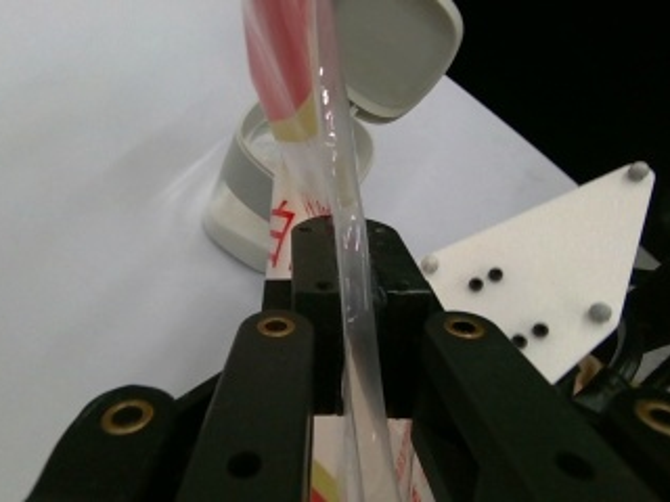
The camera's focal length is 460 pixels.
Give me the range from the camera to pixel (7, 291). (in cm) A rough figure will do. 25 cm
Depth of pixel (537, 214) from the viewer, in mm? 155 mm
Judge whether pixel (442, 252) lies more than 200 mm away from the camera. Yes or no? No
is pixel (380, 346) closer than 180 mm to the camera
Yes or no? Yes
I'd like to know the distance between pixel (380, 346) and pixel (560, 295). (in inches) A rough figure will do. 3 in
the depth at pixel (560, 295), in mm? 141 mm
